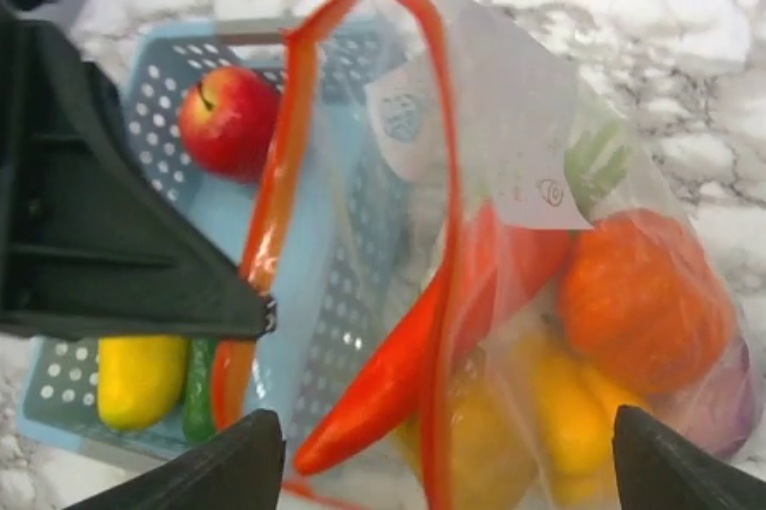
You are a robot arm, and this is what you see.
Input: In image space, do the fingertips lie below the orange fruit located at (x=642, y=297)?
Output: Yes.
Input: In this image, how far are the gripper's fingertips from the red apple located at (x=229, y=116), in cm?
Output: Approx. 38.2 cm.
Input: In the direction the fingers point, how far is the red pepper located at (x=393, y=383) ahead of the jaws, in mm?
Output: Approx. 59 mm.
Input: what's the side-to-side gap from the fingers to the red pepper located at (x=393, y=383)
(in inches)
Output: Left: 0.9 in.
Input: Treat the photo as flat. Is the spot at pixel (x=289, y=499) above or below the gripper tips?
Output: Below.
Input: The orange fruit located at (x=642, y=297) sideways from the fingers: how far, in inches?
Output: Right: 2.9 in.
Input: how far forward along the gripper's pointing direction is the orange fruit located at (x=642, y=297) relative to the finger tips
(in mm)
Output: Approx. 100 mm.
